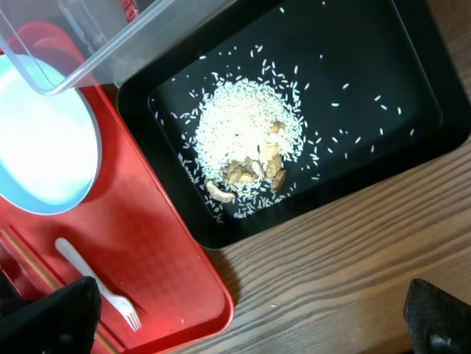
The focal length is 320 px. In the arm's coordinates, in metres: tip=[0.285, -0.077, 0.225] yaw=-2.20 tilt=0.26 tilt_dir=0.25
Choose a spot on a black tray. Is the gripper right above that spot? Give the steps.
Black tray: at (376, 38)
Where the gripper would land: (300, 151)
Gap right in the image ≈ 0.060 m
Gap up in the image ≈ 0.102 m
Image right, in the arm's axes = (cos(yaw), sin(yaw)) = (cos(-2.20), sin(-2.20)) = (-0.589, -0.808)
Image up, in the arm's axes = (-sin(yaw), cos(yaw)) = (0.808, -0.589)
Move = gap right × image right + gap up × image up = 0.060 × (-0.589, -0.808) + 0.102 × (0.808, -0.589) = (0.047, -0.109) m
New position = tip + move = (0.285, -0.077) + (0.047, -0.109) = (0.332, -0.186) m
Length of the move = √(0.047² + (-0.109)²) = 0.119 m
Lined up (within 0.02 m)? 0.119 ≥ 0.02, so no
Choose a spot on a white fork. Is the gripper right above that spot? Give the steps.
White fork: at (121, 303)
Where the gripper would land: (300, 151)
Gap right in the image ≈ -0.227 m
Gap up in the image ≈ -0.213 m
Image right, in the arm's axes = (cos(yaw), sin(yaw)) = (cos(-2.20), sin(-2.20)) = (-0.589, -0.808)
Image up, in the arm's axes = (-sin(yaw), cos(yaw)) = (0.808, -0.589)
Move = gap right × image right + gap up × image up = -0.227 × (-0.589, -0.808) + (-0.213) × (0.808, -0.589) = (-0.038, 0.309) m
New position = tip + move = (0.285, -0.077) + (-0.038, 0.309) = (0.247, 0.232) m
Length of the move = √((-0.038)² + 0.309²) = 0.311 m
Lined up (within 0.02 m)? 0.311 ≥ 0.02, so no
